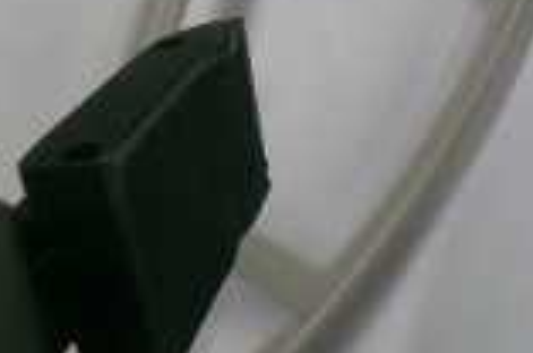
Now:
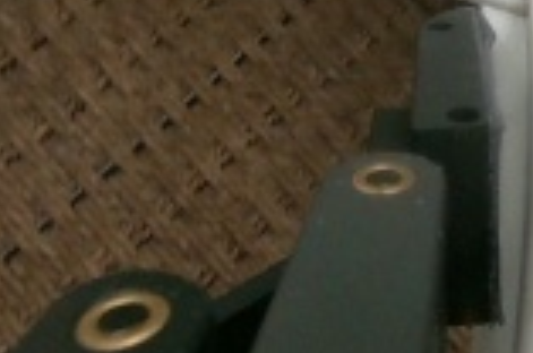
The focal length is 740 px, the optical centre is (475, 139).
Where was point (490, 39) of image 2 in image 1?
moved
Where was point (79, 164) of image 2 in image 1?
out of view
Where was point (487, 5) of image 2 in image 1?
moved
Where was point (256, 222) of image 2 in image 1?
out of view
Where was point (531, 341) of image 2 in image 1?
moved
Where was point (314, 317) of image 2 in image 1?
on the gripper
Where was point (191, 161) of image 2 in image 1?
out of view
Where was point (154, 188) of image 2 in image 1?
out of view
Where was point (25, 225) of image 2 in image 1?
out of view
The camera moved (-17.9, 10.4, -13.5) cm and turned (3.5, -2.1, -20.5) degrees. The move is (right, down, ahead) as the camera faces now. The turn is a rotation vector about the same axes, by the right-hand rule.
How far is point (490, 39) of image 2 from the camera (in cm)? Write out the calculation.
Same point in image 1: it moved, so can't triangulate
Depth: about 11.3 cm
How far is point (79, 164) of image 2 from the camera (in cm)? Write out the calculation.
Same point in image 1: out of view, so can't triangulate
Depth: about 23.4 cm
